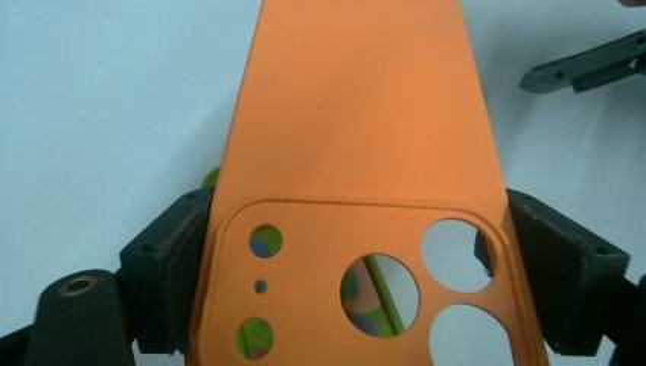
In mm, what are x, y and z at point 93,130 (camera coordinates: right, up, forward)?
(-141, 33, 202)

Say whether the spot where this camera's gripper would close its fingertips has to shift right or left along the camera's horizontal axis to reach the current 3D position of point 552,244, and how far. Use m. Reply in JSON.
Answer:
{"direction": "right", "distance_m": 0.036}

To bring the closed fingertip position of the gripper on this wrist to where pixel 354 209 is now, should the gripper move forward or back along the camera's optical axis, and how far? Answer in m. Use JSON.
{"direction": "back", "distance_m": 0.038}

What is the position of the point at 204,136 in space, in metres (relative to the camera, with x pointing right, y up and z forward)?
(-0.073, 0.029, 0.204)

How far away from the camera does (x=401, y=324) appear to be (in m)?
0.154

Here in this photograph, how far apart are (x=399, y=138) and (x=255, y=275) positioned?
0.158ft

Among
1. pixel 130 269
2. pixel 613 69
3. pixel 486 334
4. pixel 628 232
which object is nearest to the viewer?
pixel 130 269

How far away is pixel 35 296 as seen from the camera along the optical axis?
0.526ft

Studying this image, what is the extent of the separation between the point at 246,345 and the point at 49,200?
0.138 m

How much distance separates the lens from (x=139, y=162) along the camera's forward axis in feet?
0.637

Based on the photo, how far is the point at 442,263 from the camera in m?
0.178

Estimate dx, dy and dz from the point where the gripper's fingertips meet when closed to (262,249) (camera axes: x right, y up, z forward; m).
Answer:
(-0.040, -0.025, 0.051)

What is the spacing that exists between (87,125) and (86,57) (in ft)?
0.194

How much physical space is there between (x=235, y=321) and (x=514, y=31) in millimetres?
294

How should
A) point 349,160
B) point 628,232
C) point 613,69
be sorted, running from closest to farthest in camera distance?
point 349,160
point 613,69
point 628,232

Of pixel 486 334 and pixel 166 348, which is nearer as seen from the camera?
pixel 166 348

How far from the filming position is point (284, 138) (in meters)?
0.085

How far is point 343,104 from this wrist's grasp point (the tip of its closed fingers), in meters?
0.038

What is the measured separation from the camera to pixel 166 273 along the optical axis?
6.0 cm

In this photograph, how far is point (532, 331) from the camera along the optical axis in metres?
0.066

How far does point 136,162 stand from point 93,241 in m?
0.049

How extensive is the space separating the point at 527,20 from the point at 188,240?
0.309m

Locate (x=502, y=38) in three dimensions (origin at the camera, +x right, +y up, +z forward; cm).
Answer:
(13.8, 11.2, 25.3)

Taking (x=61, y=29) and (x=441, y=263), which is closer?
(x=441, y=263)

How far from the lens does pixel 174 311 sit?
0.063 meters

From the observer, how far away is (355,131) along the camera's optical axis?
0.085m
